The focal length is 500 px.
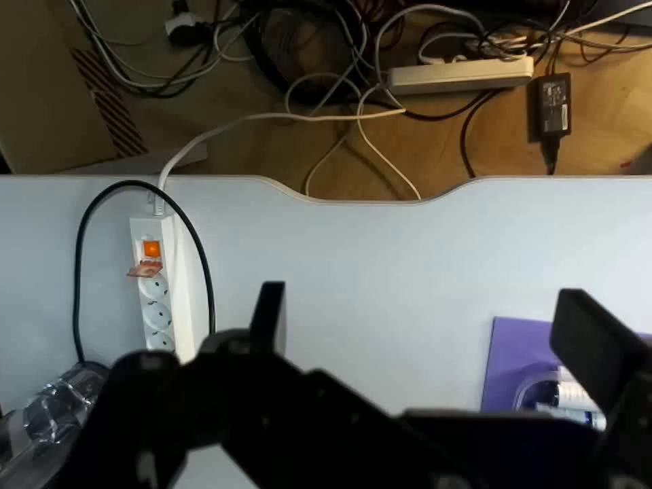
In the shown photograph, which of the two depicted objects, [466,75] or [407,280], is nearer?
[407,280]

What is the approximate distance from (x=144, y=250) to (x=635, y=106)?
43.18 inches

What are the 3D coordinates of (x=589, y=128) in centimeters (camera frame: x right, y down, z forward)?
(61.1, -26.8, 115.2)

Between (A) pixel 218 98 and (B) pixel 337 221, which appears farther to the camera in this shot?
(A) pixel 218 98

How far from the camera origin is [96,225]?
66.0cm

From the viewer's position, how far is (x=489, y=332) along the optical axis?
57.4cm

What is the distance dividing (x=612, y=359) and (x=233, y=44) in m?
1.313

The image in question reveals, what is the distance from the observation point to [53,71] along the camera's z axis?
3.708 ft

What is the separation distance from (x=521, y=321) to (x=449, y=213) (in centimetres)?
14.8

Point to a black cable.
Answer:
(200, 248)

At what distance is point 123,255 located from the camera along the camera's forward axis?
0.663 meters

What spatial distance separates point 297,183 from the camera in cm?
135.8

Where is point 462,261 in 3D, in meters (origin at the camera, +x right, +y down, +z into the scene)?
(0.153, 0.019, 0.560)

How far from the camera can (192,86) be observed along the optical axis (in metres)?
1.342

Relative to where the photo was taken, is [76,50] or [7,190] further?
[76,50]

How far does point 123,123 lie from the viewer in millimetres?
1376

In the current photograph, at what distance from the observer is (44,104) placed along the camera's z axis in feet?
3.549

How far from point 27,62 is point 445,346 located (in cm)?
104.8
